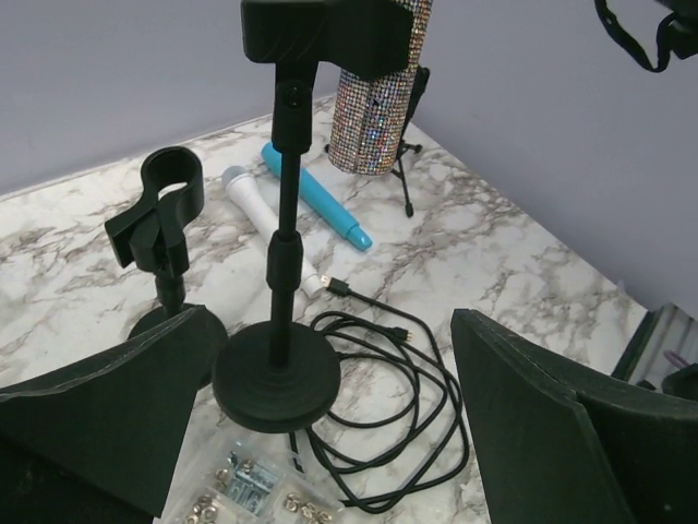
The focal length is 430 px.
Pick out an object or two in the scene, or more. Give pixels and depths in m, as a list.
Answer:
- shorter stand [164,207]: 0.302 m

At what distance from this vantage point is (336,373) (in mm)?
361

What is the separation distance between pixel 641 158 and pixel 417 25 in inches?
25.57

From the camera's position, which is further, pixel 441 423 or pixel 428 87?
pixel 428 87

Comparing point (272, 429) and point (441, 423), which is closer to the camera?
point (272, 429)

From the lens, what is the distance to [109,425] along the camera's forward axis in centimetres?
8.5

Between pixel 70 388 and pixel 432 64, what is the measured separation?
90.7 cm

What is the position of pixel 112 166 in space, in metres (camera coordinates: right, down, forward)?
(-0.351, -0.148, 0.622)

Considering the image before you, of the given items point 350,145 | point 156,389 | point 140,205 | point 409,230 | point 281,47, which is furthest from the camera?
point 409,230

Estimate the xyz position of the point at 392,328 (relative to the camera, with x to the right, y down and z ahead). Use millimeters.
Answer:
(54, 81, 571)

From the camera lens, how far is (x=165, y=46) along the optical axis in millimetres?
572

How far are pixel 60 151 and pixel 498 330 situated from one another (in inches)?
25.52

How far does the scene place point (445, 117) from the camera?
34.76 inches

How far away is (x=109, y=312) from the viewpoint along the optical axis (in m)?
0.489

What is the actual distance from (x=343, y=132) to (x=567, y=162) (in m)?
0.664

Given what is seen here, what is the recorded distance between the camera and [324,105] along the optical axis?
0.857 meters

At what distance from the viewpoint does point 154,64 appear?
57.9cm

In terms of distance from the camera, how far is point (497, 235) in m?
0.751
